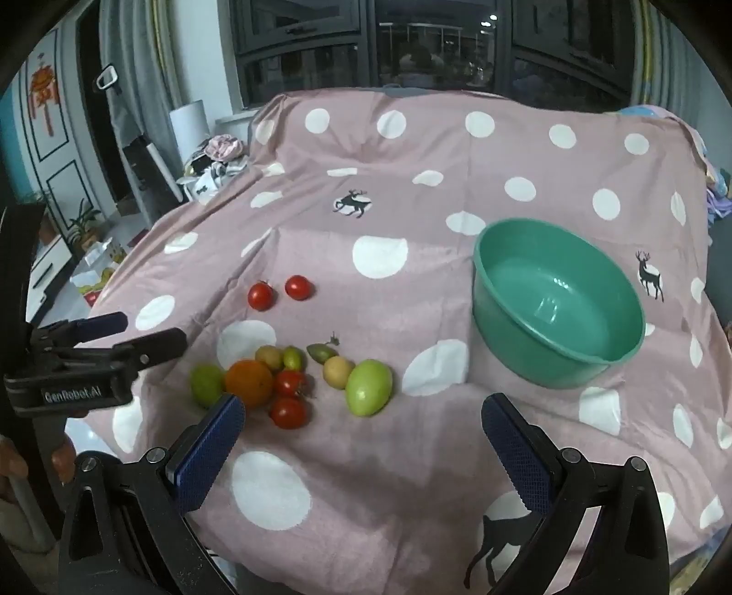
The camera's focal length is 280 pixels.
### Please identify which of the surface at (507, 289) and the empty teal plastic bowl at (555, 352) is nearest the camera.
empty teal plastic bowl at (555, 352)

### Let me know the depth of the surface at (156, 198). In cm, please.
106.7

### Nearer to camera: the surface at (561, 283), or the surface at (181, 162)?
surface at (561, 283)

### Would you say the surface at (251, 344) or the surface at (365, 192) is farther from the camera?
surface at (365, 192)

